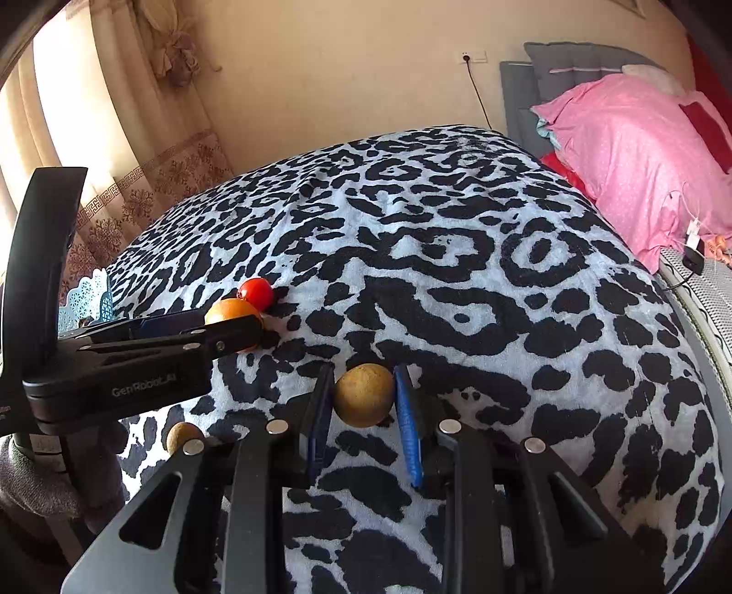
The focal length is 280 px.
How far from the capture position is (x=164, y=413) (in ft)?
0.528

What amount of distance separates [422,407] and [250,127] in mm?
1747

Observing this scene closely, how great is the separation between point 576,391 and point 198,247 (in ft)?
1.267

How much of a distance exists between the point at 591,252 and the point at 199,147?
1.748 meters

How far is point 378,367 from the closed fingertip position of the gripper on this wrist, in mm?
18

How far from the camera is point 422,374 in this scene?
0.141 metres

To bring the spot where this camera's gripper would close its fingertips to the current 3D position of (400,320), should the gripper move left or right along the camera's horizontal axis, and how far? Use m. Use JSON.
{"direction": "right", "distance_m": 0.021}

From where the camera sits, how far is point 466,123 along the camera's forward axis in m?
1.264

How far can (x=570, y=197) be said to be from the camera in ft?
0.652

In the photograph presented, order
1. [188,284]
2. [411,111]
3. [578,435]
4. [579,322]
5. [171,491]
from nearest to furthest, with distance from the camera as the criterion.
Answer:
1. [171,491]
2. [578,435]
3. [579,322]
4. [188,284]
5. [411,111]

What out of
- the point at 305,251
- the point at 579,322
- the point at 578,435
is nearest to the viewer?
the point at 578,435

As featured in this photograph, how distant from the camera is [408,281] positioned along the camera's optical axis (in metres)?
0.187

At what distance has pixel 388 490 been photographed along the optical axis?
106mm

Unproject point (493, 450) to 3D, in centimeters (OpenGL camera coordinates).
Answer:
(3.8, -4.3, -6.7)

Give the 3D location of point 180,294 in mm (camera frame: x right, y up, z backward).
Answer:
(-195, 8, -256)

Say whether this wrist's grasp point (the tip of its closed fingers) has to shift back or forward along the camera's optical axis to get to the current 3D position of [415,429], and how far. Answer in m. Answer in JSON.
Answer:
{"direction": "back", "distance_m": 0.054}

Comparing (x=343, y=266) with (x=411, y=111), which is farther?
(x=411, y=111)

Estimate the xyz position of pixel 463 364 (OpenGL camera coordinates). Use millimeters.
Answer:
(52, -33, -139)

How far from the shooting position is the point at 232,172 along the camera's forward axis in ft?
4.863

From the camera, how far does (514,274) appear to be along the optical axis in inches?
6.62

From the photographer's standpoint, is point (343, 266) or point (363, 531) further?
point (343, 266)

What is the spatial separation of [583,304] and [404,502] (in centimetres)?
15.1

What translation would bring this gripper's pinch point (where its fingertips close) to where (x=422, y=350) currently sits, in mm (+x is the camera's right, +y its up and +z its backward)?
(31, 10, -22)

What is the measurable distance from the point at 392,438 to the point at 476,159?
313mm

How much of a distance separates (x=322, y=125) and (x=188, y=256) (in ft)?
4.584

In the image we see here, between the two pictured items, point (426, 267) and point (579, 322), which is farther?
point (426, 267)

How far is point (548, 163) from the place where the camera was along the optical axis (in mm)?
1058
